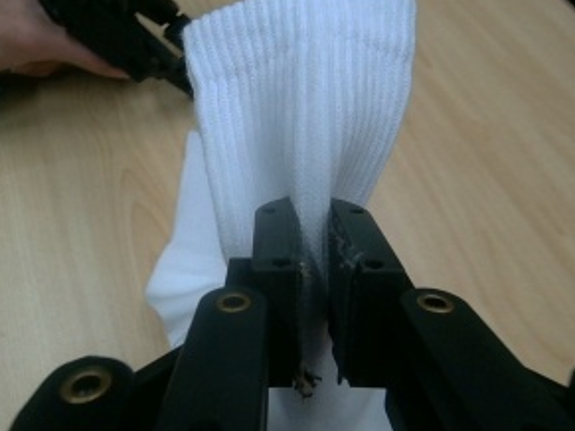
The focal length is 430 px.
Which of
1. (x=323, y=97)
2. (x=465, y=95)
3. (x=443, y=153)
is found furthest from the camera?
(x=465, y=95)

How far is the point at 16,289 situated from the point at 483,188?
1.092ft

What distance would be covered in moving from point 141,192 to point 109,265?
5.6 cm

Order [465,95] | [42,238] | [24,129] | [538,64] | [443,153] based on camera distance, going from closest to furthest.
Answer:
[42,238] → [24,129] → [443,153] → [465,95] → [538,64]

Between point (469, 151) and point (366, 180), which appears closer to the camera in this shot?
point (366, 180)

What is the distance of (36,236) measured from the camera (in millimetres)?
269

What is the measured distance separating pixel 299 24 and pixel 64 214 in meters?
0.235

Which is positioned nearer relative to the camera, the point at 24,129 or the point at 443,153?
the point at 24,129

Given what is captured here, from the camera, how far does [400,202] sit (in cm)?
32.1

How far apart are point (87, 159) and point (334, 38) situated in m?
0.247

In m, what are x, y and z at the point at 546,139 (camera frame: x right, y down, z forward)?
(0.217, -0.064, 0.370)

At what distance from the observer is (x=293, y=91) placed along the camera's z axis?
4.15 inches

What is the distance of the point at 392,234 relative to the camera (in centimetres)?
30.8

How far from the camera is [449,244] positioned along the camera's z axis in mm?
311

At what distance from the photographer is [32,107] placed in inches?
12.27

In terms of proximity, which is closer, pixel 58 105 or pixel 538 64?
pixel 58 105

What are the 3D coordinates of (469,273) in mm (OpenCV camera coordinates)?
(125, 40, 303)

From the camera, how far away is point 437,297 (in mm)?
74

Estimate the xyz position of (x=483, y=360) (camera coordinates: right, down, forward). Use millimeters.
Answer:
(26, 20, 59)

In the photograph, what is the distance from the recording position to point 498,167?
349 millimetres

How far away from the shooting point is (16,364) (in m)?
0.235

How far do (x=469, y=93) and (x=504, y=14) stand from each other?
12.6cm

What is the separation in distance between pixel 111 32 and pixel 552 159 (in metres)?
0.346
